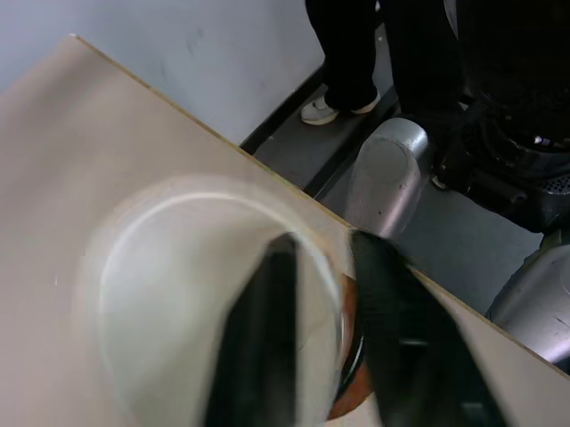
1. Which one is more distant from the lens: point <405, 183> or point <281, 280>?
point <405, 183>
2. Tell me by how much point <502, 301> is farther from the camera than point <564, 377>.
7 in
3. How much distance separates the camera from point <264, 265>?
3 in
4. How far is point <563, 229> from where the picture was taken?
14 in
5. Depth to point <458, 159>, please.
16 in
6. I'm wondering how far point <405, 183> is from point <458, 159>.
3 in
